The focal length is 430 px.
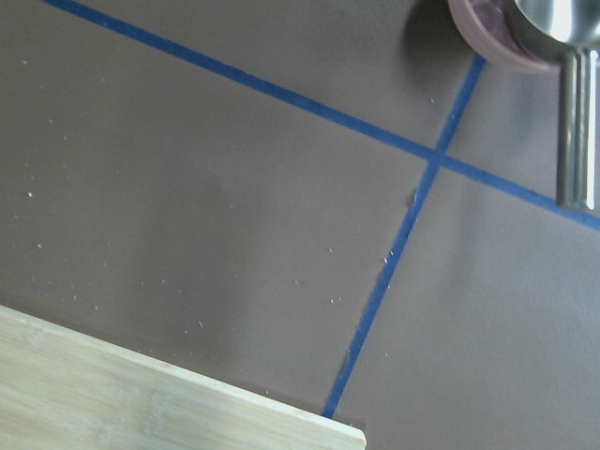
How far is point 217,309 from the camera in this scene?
363mm

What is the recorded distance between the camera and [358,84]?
35.3cm

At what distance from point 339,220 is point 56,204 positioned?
9.13 inches

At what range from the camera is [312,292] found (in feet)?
1.19

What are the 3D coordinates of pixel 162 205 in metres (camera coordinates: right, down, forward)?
(-0.114, -0.015, 0.356)

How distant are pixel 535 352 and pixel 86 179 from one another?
40.5cm

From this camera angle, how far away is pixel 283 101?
13.89 inches

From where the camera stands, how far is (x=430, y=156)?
0.36m

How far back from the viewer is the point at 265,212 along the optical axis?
0.36 meters

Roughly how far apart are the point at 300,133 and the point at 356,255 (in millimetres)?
111

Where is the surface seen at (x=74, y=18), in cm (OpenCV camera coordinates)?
(-18.1, -16.4, 34.4)

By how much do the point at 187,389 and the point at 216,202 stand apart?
0.505ft

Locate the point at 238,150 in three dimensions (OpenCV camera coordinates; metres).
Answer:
(-0.051, -0.060, 0.355)

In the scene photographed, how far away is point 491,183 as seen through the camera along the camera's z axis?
0.36 metres

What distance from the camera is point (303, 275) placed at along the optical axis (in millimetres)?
363

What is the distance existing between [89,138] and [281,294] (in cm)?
20.2

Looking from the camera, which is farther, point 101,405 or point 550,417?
point 550,417

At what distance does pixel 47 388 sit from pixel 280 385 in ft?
0.61

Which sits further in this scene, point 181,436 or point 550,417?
point 550,417

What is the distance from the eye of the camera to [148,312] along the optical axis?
0.36m
